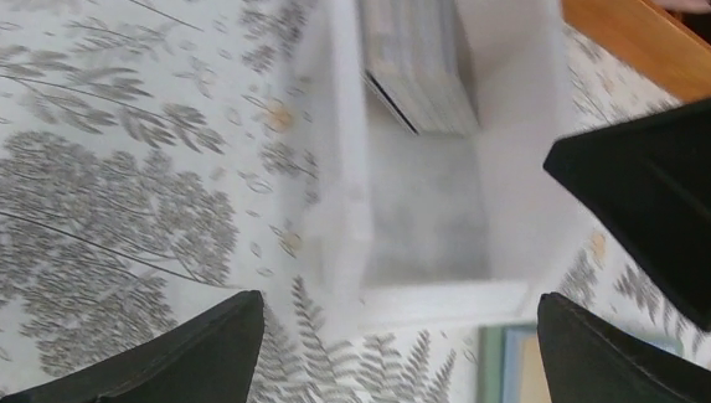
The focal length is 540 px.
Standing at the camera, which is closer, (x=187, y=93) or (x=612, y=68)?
(x=187, y=93)

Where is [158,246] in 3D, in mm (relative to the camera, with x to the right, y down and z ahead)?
(-91, 21, 257)

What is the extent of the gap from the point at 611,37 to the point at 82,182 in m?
0.343

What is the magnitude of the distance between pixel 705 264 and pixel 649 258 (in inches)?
0.57

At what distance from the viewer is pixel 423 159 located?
1.018 ft

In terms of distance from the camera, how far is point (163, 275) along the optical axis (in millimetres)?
254

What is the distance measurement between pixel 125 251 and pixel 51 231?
0.031 meters

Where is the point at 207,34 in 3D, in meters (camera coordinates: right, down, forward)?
(-0.075, -0.086, 0.289)

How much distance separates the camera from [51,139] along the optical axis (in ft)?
0.834

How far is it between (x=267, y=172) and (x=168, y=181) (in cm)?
4.7

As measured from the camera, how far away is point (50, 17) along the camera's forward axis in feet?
0.877

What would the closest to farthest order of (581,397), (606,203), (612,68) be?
(581,397) < (606,203) < (612,68)

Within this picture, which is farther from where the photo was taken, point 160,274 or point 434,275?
point 434,275

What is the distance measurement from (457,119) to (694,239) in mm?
174

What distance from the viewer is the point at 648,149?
14.8cm

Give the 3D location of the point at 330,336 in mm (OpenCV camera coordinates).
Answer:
(-12, 69, 271)

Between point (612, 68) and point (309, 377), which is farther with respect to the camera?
point (612, 68)

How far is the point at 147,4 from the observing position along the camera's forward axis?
28.3 centimetres

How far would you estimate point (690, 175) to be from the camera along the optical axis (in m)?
0.137

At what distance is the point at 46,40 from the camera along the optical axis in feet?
0.867

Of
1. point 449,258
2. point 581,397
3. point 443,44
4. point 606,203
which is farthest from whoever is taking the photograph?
point 449,258

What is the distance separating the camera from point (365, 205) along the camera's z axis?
20.9 cm

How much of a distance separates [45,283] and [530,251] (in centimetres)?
22.6
